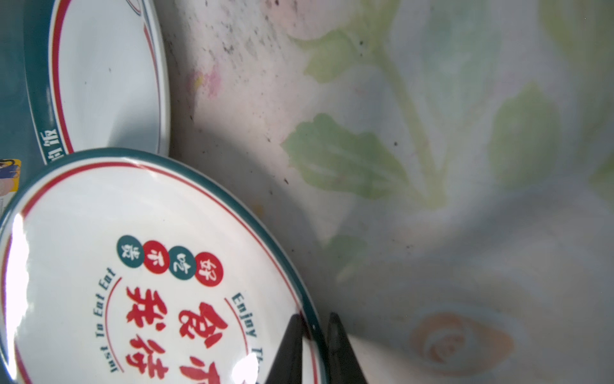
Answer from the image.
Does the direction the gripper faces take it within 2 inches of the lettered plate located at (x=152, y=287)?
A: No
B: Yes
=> A
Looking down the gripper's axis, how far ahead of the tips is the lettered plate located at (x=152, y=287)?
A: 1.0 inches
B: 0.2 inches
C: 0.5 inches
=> A
